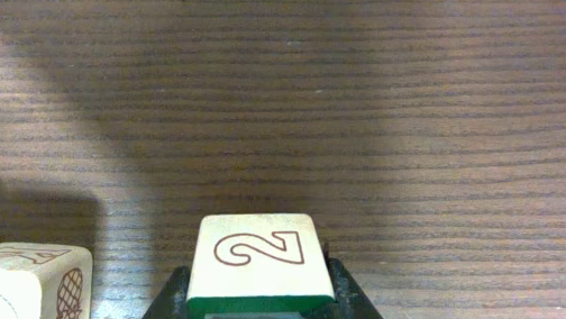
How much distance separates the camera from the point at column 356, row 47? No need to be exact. 5in, roughly.
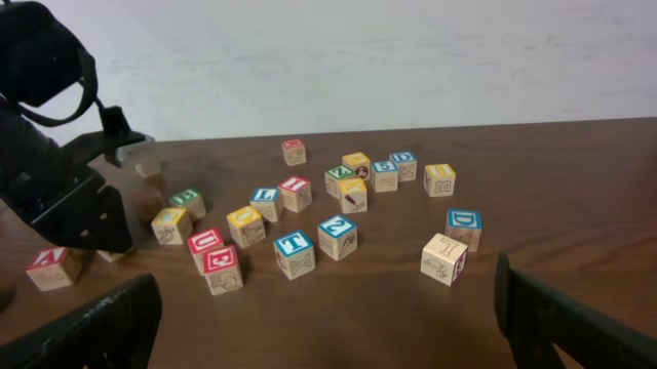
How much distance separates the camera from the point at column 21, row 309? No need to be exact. 12in, roughly.
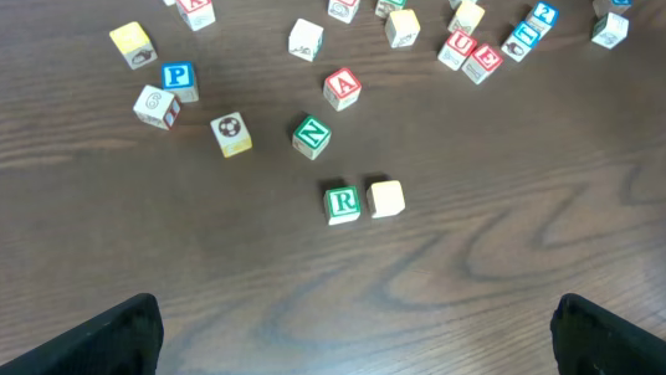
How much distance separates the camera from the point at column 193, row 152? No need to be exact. 17in, roughly.
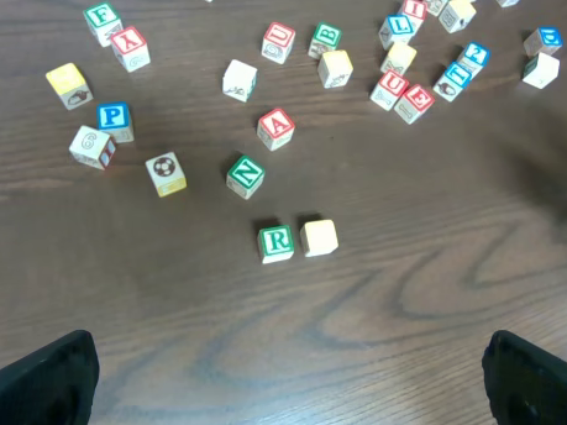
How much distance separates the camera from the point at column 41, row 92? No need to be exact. 17in, roughly.
